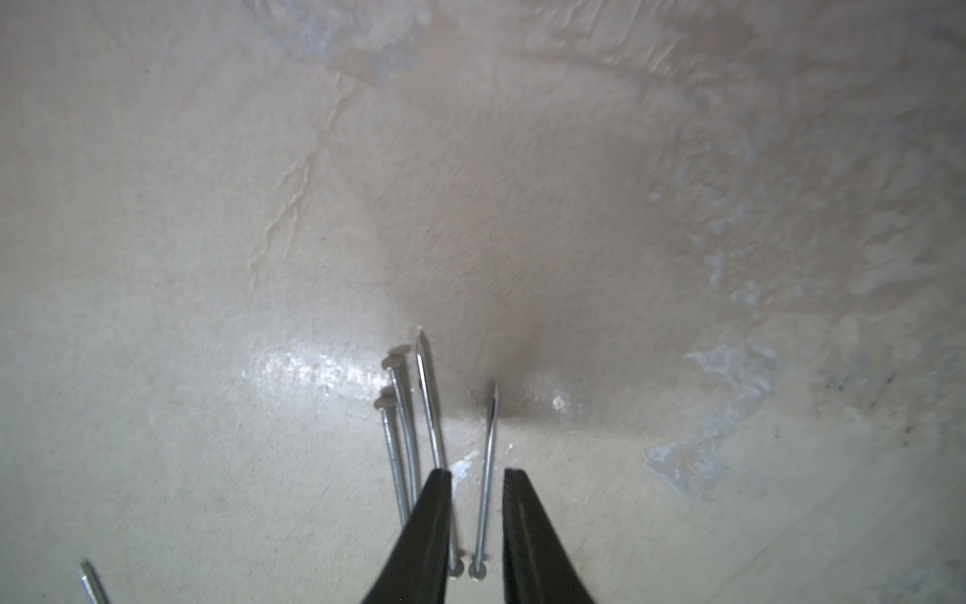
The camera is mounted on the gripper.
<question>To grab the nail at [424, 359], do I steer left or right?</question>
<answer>left</answer>
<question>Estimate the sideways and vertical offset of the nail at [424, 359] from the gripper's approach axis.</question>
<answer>1.8 cm to the left and 2.2 cm up</answer>
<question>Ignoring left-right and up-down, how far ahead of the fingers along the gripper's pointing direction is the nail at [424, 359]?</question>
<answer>about 2.9 cm</answer>
